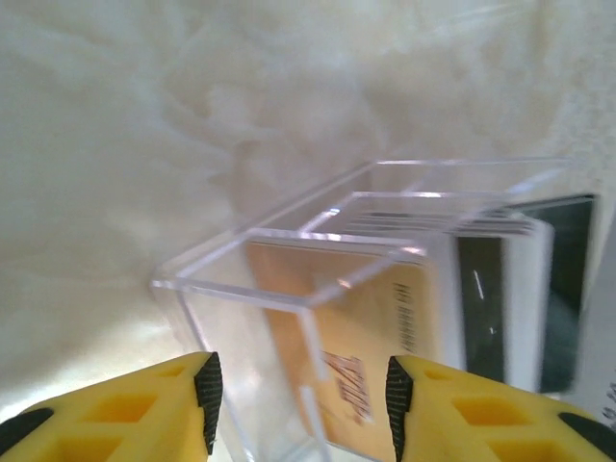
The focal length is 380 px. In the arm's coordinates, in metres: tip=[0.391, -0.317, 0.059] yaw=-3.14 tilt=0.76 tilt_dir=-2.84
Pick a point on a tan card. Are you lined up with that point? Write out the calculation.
Tan card: pixel (375, 337)
Going straight down, the gripper lands at: (221, 317)
Offset right in the image ~ 0.022 m
Offset up in the image ~ 0.003 m
Image right, in the arm's axes = (cos(yaw), sin(yaw)) = (cos(-3.14), sin(-3.14)) = (-1.000, -0.002)
Image up, in the arm's axes = (-sin(yaw), cos(yaw)) = (0.002, -1.000)
Move = offset right * image right + offset up * image up = 0.022 * (-1.000, -0.002) + 0.003 * (0.002, -1.000) = (-0.022, -0.003) m
New position = tip + move = (0.391, -0.317) + (-0.022, -0.003) = (0.369, -0.320) m
Distance to move = sqrt((-0.022)**2 + (-0.003)**2) = 0.022 m
Lined up (within 0.02 m)? 0.022 >= 0.02, so no
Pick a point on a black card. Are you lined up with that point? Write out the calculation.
Black card: pixel (569, 289)
Going straight down, the gripper lands at: (221, 317)
Offset right in the image ~ 0.089 m
Offset up in the image ~ 0.008 m
Image right, in the arm's axes = (cos(yaw), sin(yaw)) = (cos(-3.14), sin(-3.14)) = (-1.000, -0.002)
Image up, in the arm's axes = (-sin(yaw), cos(yaw)) = (0.002, -1.000)
Move = offset right * image right + offset up * image up = 0.089 * (-1.000, -0.002) + 0.008 * (0.002, -1.000) = (-0.089, -0.008) m
New position = tip + move = (0.391, -0.317) + (-0.089, -0.008) = (0.302, -0.325) m
Distance to move = sqrt((-0.089)**2 + (-0.008)**2) = 0.089 m
Lined up (within 0.02 m)? 0.089 >= 0.02, so no
